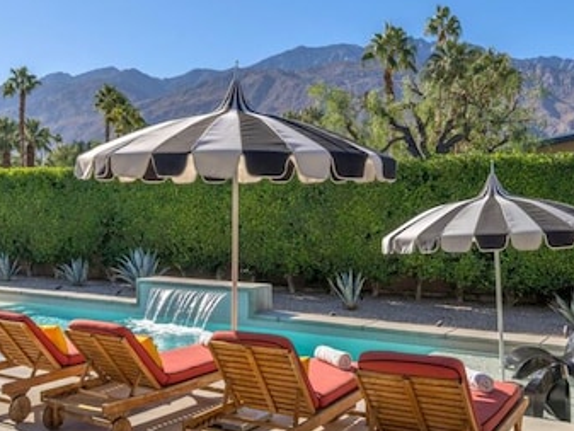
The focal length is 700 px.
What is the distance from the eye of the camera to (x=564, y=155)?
13.3 metres

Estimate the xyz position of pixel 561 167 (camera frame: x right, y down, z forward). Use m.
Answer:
(4.90, -0.86, 13.24)

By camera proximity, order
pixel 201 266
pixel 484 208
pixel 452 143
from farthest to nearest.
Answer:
pixel 452 143 → pixel 201 266 → pixel 484 208

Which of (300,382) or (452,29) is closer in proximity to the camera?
(300,382)

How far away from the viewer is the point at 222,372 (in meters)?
5.08

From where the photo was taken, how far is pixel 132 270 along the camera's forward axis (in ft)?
51.3

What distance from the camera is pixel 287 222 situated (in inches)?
599

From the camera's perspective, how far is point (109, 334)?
537 cm

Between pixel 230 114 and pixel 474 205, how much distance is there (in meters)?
2.89

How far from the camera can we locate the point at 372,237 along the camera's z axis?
14.5 meters

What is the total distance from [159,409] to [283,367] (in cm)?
203

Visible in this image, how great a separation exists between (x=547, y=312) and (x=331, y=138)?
30.1ft

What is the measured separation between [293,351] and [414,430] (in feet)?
2.97

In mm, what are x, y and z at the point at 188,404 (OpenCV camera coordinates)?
(-928, 1773, 6508)

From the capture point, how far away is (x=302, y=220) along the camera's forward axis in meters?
15.1

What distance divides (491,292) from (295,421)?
32.2ft

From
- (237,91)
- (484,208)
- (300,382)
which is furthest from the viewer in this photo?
(484,208)

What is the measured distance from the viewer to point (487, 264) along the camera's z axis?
44.2 ft

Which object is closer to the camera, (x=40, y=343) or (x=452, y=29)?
(x=40, y=343)

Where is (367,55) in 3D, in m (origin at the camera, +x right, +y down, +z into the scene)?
(3.97, -8.06, 35.92)

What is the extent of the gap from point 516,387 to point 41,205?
14914 millimetres

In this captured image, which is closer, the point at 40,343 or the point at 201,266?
the point at 40,343

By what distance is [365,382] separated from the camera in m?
4.46
